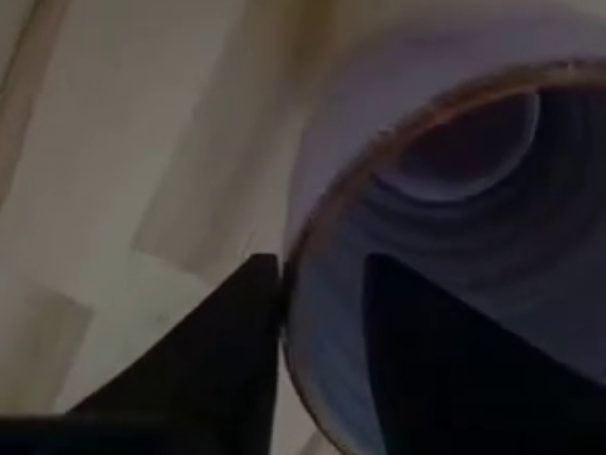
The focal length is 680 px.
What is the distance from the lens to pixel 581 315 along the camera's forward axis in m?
0.142

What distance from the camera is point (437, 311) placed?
85 mm

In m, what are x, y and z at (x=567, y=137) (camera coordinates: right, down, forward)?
(0.068, -0.023, 0.177)

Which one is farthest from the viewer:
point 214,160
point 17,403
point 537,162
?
point 17,403

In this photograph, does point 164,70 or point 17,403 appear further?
point 17,403

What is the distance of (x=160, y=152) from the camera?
0.207 metres

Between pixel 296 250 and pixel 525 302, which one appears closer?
pixel 296 250

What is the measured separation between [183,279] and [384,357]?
0.145 meters

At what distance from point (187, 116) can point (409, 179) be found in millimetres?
68

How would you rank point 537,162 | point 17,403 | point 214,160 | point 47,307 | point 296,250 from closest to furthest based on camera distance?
point 296,250, point 537,162, point 214,160, point 47,307, point 17,403

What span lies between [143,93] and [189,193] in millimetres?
35

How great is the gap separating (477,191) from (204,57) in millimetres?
88

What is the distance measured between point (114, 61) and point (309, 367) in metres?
0.126

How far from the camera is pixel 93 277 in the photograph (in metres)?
0.230

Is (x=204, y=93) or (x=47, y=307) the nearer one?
(x=204, y=93)

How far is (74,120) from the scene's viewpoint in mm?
202

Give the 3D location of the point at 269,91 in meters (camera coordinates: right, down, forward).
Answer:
(-0.010, -0.040, 0.197)

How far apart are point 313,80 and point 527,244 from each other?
0.074 m

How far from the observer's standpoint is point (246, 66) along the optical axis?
193 mm

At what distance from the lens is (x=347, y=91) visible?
0.610ft

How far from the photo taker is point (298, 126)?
0.202 meters

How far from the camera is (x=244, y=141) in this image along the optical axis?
0.671 ft

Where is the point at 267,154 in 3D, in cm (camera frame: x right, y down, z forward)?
(-1.1, -2.3, 20.6)
